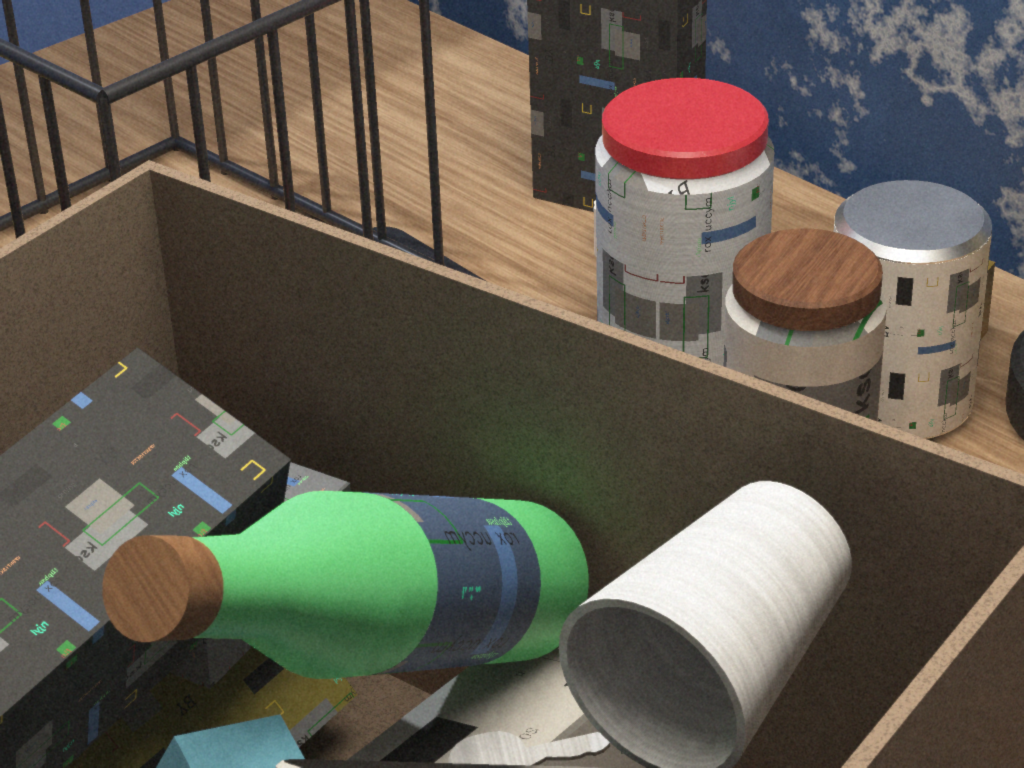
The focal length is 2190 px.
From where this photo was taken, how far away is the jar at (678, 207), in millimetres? 1054 mm
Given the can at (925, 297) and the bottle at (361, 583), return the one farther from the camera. The can
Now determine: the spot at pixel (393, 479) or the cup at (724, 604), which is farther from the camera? The spot at pixel (393, 479)
